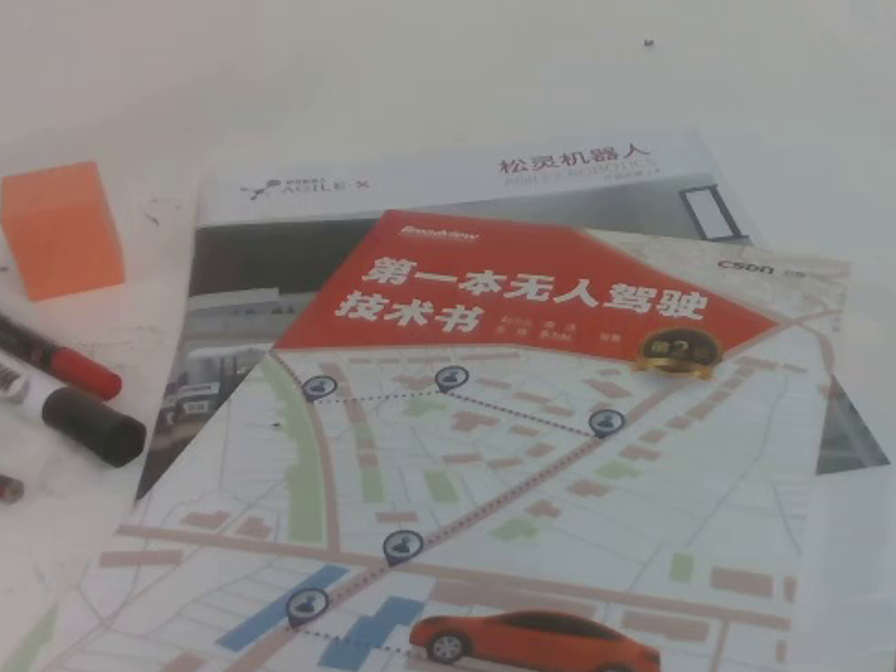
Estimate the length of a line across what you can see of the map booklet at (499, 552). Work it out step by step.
Physical size ~ 17.5 cm
Endpoints: (141, 503), (795, 594)
Size in the image = sqrt((795 - 141)**2 + (594 - 503)**2) = 660 px
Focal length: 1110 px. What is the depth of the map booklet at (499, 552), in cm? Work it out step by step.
Depth = focal length * physical size / size in the image = 1110 * 17.5 / 660 = 29.4 cm
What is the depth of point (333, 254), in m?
0.429
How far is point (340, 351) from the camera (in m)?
0.353
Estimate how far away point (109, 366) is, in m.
0.388
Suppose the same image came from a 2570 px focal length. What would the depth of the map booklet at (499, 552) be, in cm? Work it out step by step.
Depth = focal length * physical size / size in the image = 2570 * 17.5 / 660 = 68.1 cm
